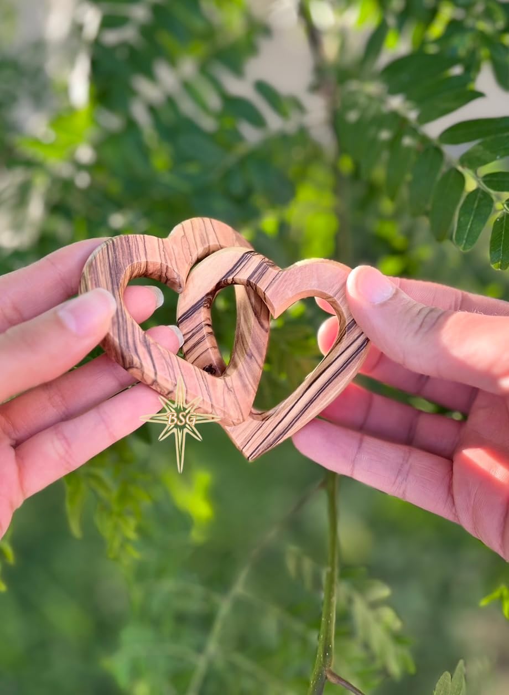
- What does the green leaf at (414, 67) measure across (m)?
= 0.011
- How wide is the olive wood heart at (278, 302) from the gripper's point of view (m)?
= 0.066
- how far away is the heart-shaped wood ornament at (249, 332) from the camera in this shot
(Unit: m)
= 0.348
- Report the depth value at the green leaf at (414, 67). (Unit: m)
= 0.387
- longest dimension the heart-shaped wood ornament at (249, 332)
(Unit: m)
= 0.098
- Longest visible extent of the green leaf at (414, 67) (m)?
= 0.031
